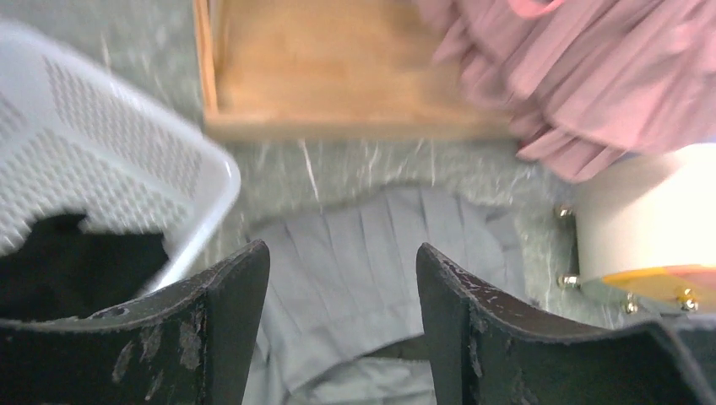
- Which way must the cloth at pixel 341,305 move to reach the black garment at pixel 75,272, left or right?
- Left
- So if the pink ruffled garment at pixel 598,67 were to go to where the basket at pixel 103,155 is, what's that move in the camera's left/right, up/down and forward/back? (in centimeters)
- Left: 52.8 cm, down: 8.4 cm, forward: 4.1 cm
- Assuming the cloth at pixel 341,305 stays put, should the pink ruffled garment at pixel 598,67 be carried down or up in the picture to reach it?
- Down
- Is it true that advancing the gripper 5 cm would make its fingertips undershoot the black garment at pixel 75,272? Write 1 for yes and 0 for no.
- 1
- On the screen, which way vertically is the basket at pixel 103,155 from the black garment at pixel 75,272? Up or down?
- Up
